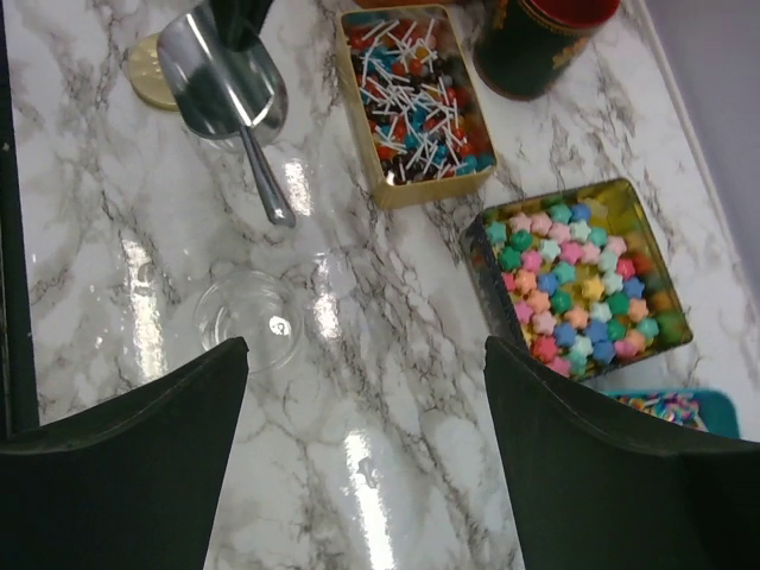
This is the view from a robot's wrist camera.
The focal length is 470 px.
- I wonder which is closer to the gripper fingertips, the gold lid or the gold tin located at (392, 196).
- The gold tin
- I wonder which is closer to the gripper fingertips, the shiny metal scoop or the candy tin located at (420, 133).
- The shiny metal scoop
